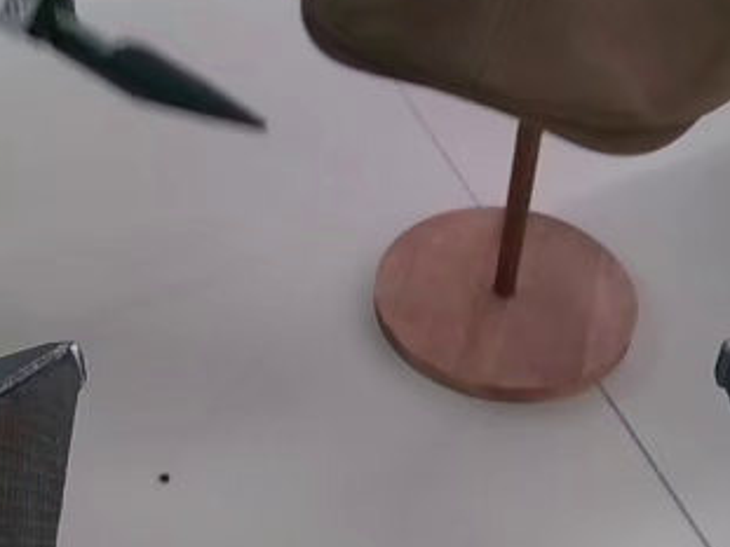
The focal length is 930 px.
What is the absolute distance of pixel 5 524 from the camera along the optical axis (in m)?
0.07

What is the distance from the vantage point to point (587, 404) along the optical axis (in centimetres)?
46.5

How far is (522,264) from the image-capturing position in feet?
1.72

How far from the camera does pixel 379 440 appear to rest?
443mm

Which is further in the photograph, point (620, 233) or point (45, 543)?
point (620, 233)

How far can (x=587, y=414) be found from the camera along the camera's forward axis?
1.510 ft

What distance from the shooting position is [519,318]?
0.49 m

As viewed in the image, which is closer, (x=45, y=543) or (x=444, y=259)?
(x=45, y=543)

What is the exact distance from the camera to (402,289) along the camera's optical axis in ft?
1.66

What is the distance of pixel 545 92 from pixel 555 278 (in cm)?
19.3

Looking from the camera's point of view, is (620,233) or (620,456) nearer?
(620,456)

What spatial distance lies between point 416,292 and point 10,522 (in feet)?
1.42

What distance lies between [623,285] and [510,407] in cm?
10.6

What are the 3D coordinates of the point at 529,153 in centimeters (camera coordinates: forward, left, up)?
(44.8, -7.6, 5.6)

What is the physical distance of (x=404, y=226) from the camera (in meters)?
0.56

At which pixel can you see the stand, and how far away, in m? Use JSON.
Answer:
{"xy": [508, 292], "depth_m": 0.501}

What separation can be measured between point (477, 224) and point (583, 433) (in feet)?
0.47

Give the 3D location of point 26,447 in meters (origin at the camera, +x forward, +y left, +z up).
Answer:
(0.081, 0.031, -0.016)
